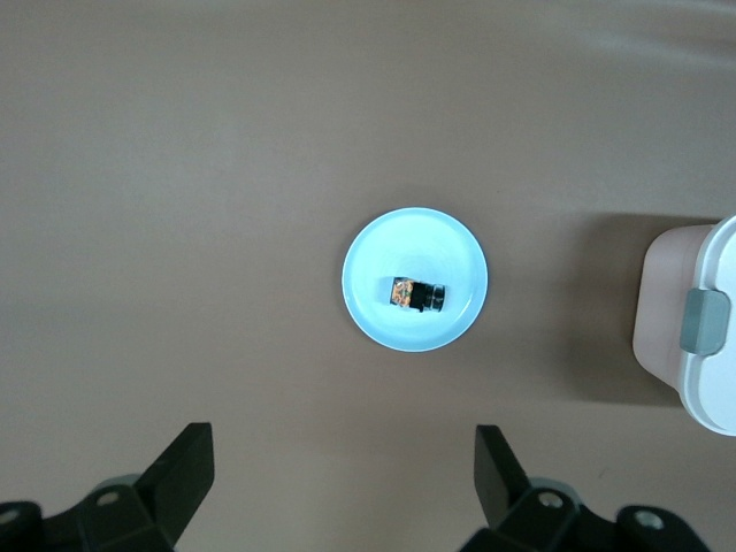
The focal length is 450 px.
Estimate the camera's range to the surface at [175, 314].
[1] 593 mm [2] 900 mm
[1]
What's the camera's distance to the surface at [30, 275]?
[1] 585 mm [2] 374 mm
[1]
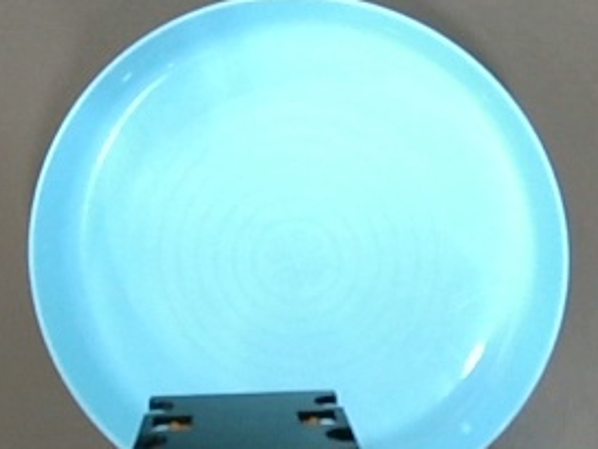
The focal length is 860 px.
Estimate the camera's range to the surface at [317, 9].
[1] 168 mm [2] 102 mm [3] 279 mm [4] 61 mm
[3]
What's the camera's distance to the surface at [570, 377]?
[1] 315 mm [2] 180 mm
[1]
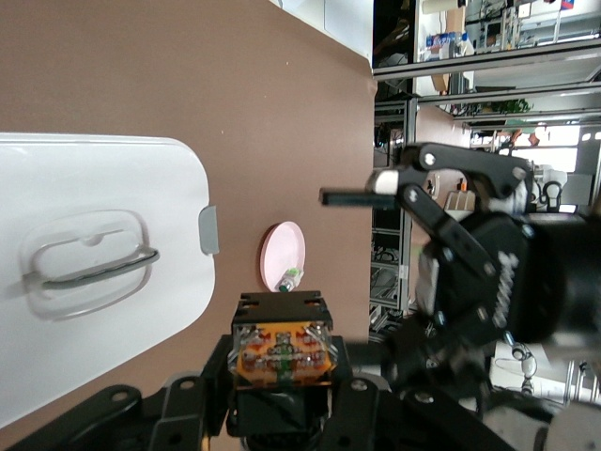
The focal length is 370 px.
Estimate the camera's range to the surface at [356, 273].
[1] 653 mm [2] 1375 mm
[2]
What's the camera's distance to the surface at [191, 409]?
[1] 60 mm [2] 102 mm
[2]
